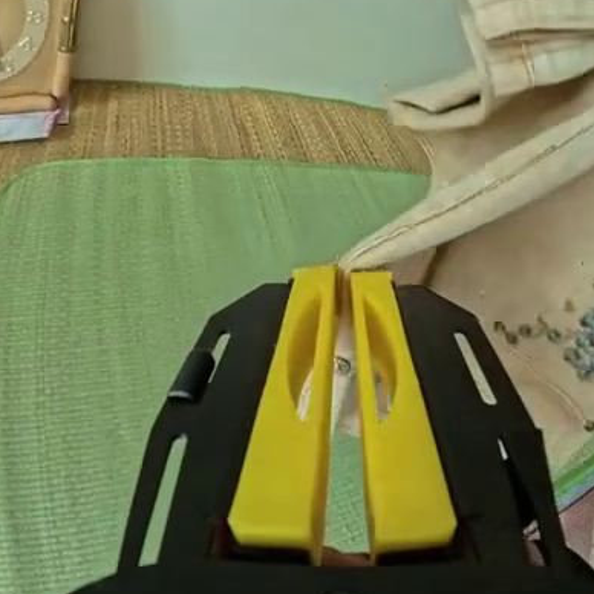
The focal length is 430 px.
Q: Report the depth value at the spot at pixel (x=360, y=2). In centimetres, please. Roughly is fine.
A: Close to 92cm.
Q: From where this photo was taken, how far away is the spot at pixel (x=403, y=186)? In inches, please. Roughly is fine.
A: It's about 38in away.
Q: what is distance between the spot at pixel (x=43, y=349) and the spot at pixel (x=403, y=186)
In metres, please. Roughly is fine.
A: They're about 0.81m apart.
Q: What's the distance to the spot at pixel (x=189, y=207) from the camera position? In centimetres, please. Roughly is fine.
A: It's about 75cm away.
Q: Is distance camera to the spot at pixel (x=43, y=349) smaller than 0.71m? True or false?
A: True.
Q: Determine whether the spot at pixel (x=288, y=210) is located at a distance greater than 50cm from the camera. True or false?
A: True.
